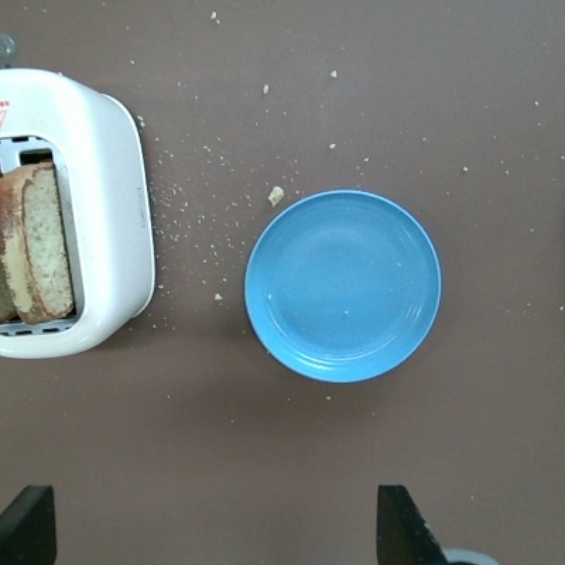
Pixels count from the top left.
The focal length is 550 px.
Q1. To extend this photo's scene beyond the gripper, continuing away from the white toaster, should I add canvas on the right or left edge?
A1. Right

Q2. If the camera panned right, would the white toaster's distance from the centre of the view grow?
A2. Yes

